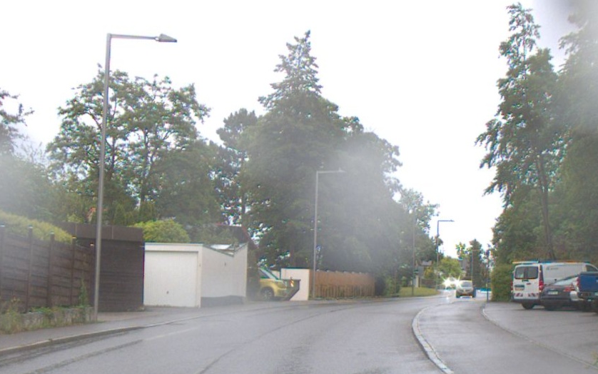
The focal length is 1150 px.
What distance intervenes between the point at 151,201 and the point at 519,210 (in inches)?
919

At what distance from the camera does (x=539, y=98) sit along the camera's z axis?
73.8 m

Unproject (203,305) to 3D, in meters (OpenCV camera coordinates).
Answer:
(-4.07, 4.78, 48.57)

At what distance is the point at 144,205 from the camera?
2565 inches

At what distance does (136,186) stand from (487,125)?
2265cm

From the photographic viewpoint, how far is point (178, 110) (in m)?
76.2

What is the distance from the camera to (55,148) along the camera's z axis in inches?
2990

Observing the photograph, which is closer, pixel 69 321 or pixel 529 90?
pixel 69 321

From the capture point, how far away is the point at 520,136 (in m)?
72.1

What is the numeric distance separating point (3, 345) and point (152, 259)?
28216mm

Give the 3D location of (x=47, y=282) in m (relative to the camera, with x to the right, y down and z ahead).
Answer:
(-6.28, 2.26, 28.50)

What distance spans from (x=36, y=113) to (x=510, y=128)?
53984 mm

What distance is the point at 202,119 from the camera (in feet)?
252

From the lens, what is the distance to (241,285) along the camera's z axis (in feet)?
184

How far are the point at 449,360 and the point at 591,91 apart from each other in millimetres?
43665

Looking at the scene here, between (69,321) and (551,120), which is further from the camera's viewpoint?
(551,120)

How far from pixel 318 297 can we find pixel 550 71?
20174 mm

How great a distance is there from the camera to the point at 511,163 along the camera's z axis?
225ft

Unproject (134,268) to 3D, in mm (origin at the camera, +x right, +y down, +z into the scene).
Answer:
(-6071, 2867, 42268)

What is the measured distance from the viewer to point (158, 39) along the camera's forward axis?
33.6 m
